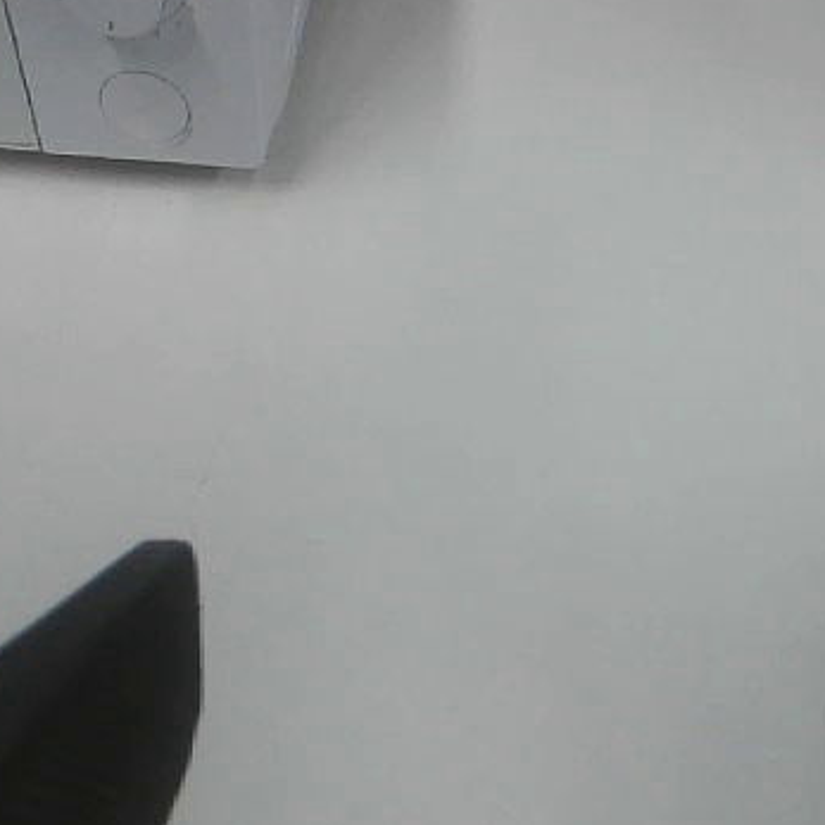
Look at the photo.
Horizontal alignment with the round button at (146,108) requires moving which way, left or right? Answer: It's left for the round button at (146,108).
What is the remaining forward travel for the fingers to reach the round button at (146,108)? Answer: 39.2cm along the approach axis.
